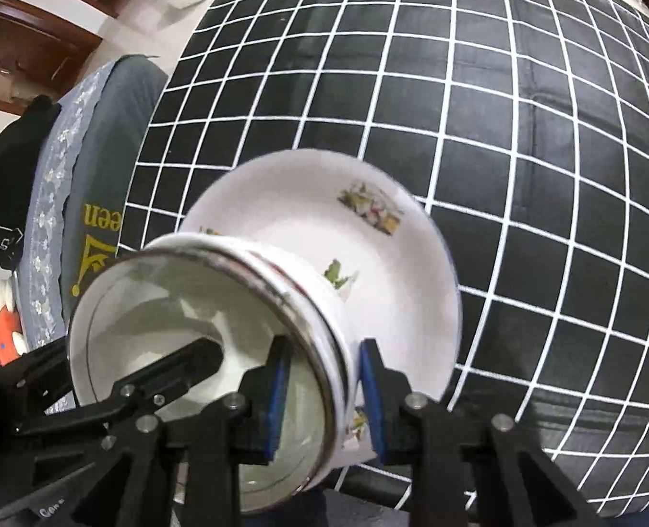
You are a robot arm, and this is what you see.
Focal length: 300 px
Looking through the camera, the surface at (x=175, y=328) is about 12 cm away.
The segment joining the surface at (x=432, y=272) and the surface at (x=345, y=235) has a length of 5 cm.
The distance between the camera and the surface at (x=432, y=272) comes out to 13 cm.
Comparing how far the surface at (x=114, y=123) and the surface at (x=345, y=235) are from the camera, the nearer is the surface at (x=345, y=235).
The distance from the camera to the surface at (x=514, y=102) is 14 cm.
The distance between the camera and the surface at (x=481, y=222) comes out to 15 cm.
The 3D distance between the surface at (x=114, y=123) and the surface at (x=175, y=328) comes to 48 cm.
